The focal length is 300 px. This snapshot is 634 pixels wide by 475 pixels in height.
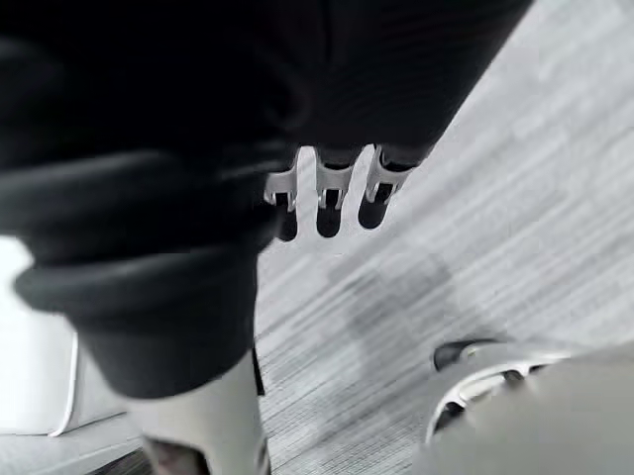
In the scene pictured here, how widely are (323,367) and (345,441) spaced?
13.2cm

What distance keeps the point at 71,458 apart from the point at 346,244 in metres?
0.534

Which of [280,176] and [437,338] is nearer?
[280,176]

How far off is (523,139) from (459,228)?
0.181m

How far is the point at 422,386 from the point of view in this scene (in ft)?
1.675

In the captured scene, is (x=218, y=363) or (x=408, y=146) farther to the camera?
(x=408, y=146)

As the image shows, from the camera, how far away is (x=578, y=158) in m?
0.473

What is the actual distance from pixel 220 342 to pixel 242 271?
0.63 inches

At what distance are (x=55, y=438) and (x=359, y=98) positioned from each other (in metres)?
0.555

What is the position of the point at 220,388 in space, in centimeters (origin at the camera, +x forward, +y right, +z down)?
(6.7, -2.0, 3.1)

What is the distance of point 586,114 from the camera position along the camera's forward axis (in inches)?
18.69

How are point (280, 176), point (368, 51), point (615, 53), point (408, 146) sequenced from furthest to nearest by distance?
1. point (615, 53)
2. point (280, 176)
3. point (408, 146)
4. point (368, 51)

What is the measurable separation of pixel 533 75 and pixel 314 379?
67.5cm

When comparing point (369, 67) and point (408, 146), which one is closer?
point (369, 67)

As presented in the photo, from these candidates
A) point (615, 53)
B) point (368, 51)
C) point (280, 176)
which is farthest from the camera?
point (615, 53)

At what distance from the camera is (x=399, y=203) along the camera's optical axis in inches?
22.36

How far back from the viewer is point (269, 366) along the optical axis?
63.2 cm

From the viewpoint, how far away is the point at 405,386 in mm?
522

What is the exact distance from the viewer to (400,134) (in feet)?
0.260

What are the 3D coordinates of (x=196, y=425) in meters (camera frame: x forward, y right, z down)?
(0.066, -0.025, 0.039)

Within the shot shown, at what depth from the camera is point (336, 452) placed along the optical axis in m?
0.554

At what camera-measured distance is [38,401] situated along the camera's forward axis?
385mm

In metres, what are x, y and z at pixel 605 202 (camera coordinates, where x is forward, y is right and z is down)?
(0.453, 0.456, -0.074)
